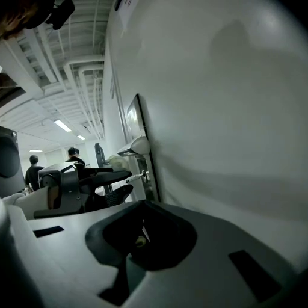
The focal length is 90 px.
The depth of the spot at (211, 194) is 0.099 m.
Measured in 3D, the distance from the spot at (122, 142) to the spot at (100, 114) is 2.310 m.
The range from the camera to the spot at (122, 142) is 0.595 m.
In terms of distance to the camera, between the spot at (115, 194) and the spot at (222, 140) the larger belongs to the spot at (115, 194).
